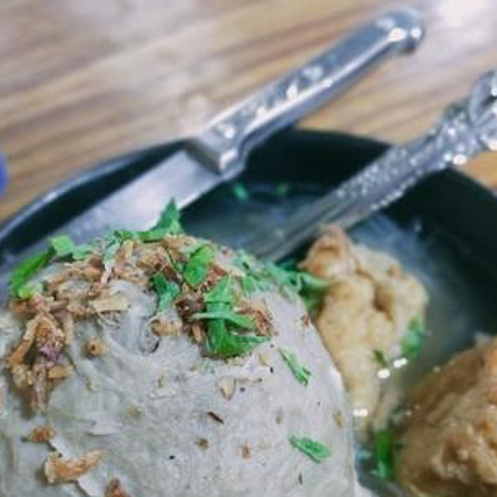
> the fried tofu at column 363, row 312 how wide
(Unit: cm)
3.3 centimeters
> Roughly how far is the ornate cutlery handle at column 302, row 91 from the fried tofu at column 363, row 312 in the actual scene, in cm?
8.8 centimeters
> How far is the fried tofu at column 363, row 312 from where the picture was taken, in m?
0.371 meters
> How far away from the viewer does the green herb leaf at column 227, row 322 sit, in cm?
28.7 centimeters
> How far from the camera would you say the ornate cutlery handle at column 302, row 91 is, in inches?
16.4 inches
